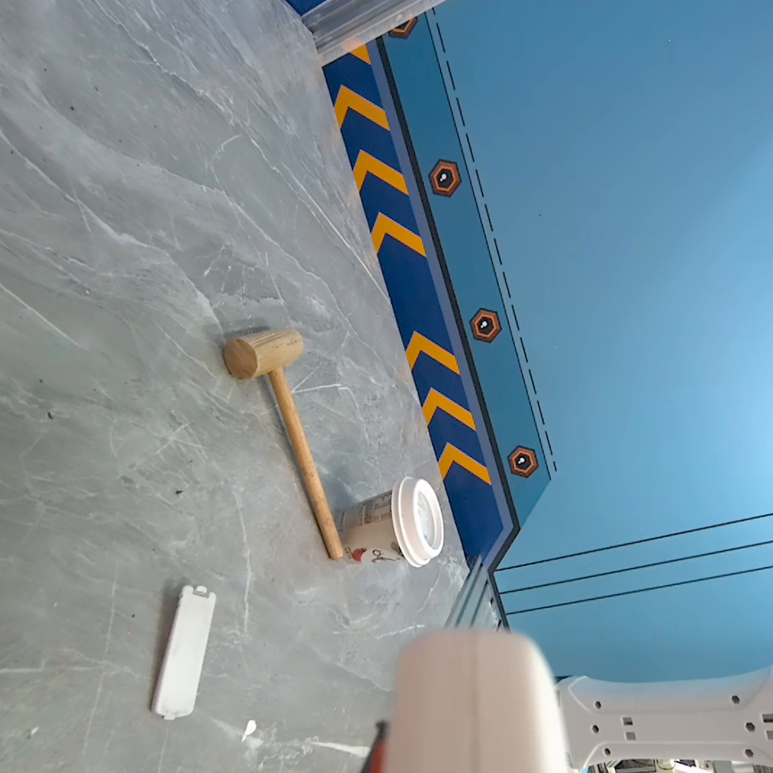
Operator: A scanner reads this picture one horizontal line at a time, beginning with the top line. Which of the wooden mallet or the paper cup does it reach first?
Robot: The wooden mallet
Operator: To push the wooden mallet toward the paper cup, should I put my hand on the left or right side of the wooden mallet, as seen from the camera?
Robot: Left
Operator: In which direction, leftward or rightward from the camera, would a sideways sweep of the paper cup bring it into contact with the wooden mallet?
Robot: Leftward
